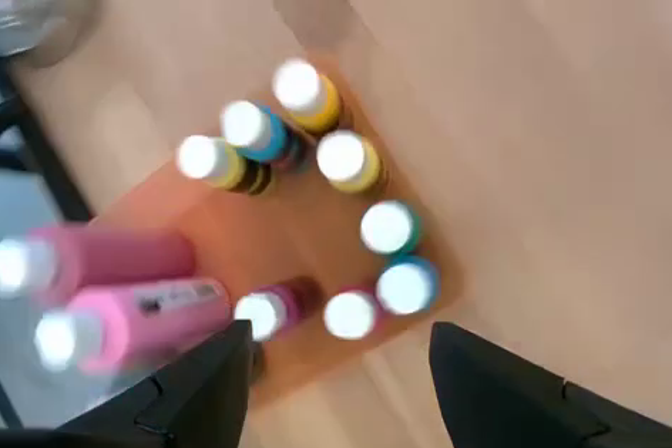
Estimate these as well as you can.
Determine the left-right offset of the white cap at pixel (23, 262) from the fingertips. No need to be exact.
=> The lateral move that lines the hand up with the white cap at pixel (23, 262) is 16 centimeters to the left.
How far forward must the end effector still travel before its fingertips draw even with the pink bottle at pixel (73, 256)? No need to be exact.
=> The fingertips would draw even with the pink bottle at pixel (73, 256) after a forward move of 16 centimeters.
am i left of the pink bottle at pixel (73, 256)
=> no
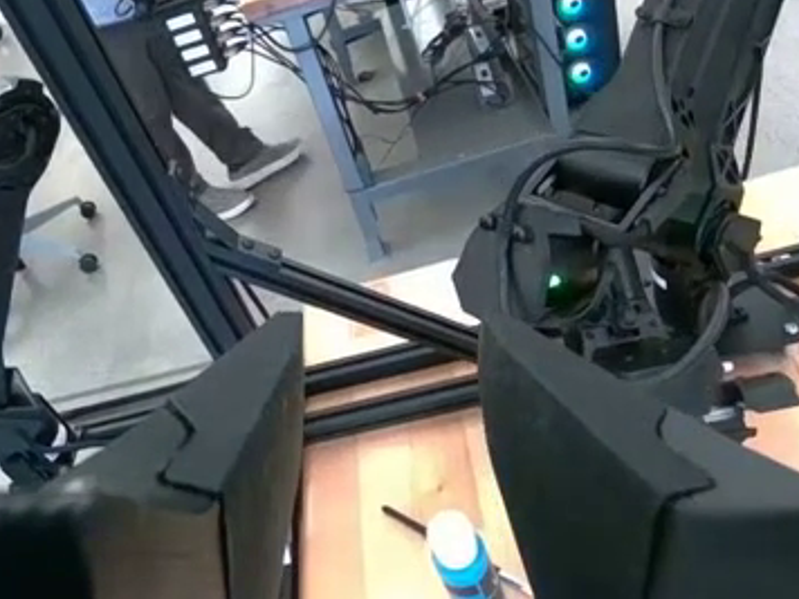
Determine the left-right offset of the white cap at pixel (452, 537) from the fingertips. No need to be exact.
=> The lateral move that lines the hand up with the white cap at pixel (452, 537) is 6 centimeters to the right.
How far forward must the end effector still travel before its fingertips draw even with the white cap at pixel (452, 537)? No need to be exact.
=> The fingertips would draw even with the white cap at pixel (452, 537) after a forward move of 25 centimeters.
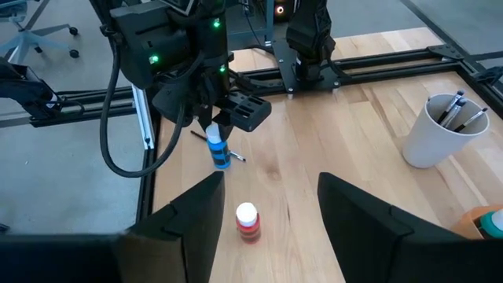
Determine the left-right offset of the white cup at pixel (434, 141) from the fingertips. No need to be exact.
=> The lateral move that lines the hand up with the white cup at pixel (434, 141) is 28 centimeters to the right.
How far forward must the end effector still travel before its fingertips draw even with the red paint bottle at pixel (247, 215)? No need to be exact.
=> The fingertips would draw even with the red paint bottle at pixel (247, 215) after a forward move of 18 centimeters.
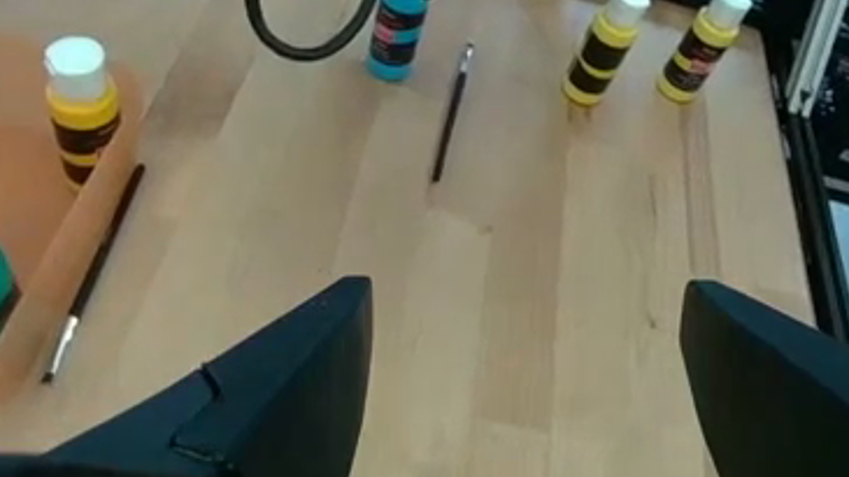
Determine the left-right offset of the yellow paint bottle at pixel (84, 89) from the fingertips. No need to be exact.
=> The lateral move that lines the hand up with the yellow paint bottle at pixel (84, 89) is 19 centimeters to the left.
How far forward must the end effector still travel before its fingertips draw even with the yellow paint bottle at pixel (84, 89)? No need to be exact.
=> The fingertips would draw even with the yellow paint bottle at pixel (84, 89) after a forward move of 27 centimeters.
